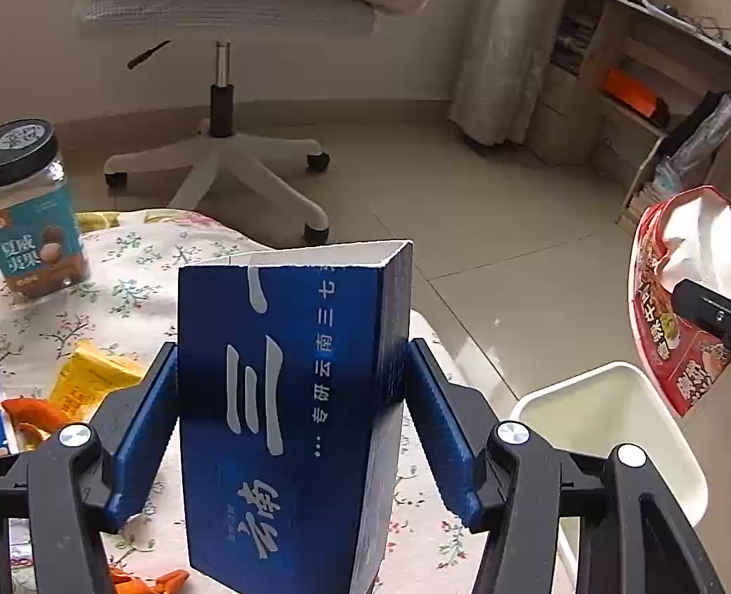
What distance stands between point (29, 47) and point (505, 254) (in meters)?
1.363

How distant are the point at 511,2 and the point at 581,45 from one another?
1.188 feet

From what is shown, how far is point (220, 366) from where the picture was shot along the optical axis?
0.322ft

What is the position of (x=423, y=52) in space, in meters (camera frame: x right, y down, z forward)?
(0.234, -0.849, 1.339)

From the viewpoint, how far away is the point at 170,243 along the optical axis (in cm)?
43.3

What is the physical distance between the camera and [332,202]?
3.362ft

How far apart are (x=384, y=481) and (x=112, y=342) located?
31.7cm

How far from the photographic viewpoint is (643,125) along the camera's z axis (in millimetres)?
1240

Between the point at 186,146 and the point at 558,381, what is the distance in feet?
2.990

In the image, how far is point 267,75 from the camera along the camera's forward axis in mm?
1161

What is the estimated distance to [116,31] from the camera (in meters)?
0.423

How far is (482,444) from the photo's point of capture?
8.3cm

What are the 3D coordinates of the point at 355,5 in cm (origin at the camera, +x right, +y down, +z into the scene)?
(0.1, -43.2, 54.0)

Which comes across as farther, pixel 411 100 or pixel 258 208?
pixel 411 100

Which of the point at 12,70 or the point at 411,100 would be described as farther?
the point at 411,100

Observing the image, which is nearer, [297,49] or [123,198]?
[123,198]

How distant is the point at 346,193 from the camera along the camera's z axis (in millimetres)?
1066

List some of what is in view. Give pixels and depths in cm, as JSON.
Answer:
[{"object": "bin", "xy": [611, 410], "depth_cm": 45.8}, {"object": "upright blue carton", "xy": [276, 480], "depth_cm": 9.5}, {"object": "yellow wrapper", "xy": [94, 375], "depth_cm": 28.9}, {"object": "flowered table", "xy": [80, 313], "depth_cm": 34.2}]
